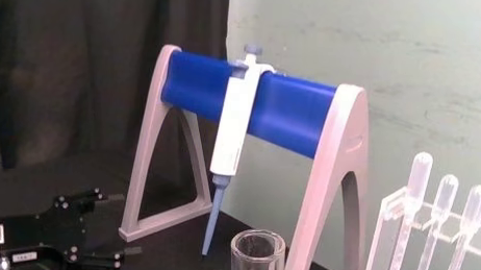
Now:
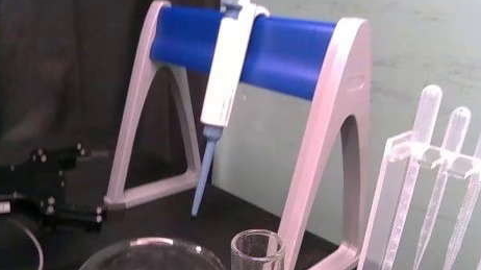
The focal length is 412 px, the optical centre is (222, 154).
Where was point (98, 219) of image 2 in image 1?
[116, 265]
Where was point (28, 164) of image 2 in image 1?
[51, 211]
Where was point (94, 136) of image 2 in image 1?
[107, 158]
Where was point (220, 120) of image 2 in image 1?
[228, 170]
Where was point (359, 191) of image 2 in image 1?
[359, 233]
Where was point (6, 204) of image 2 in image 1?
[33, 253]
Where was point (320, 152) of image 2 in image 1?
[320, 208]
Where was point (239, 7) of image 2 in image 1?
[246, 67]
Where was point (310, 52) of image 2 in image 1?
[312, 113]
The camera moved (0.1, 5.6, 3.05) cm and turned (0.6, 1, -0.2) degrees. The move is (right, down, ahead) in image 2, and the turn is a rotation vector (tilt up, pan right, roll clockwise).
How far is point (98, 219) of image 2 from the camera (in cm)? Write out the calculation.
Same point in image 1: (116, 265)
Lens distortion: small
Without the rotation = (116, 265) rotated by (-0.6, -1, 0.2) degrees = (108, 270)
Shift in y = 270 - 219 = 51 px
Pixels from centre = 270 - 154 = 116 px
Depth = (focal length · move down - pixels from centre · move ahead) / shift = (412 · 5.6 - 116 · 3.05) / 51 = (2307.2 - 353.8) / 51 = 1953.4 / 51 = 38.3 cm
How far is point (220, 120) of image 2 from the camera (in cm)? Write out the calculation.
Same point in image 1: (228, 170)
Lens distortion: small
Without the rotation = (228, 170) rotated by (-0.6, -1, 0.2) degrees = (221, 174)
Shift in y = 174 - 120 = 54 px
Pixels from centre = 174 - 154 = 20 px
Depth = (focal length · move down - pixels from centre · move ahead) / shift = (412 · 5.6 - 20 · 3.05) / 54 = (2307.2 - 61) / 54 = 2246.2 / 54 = 41.6 cm
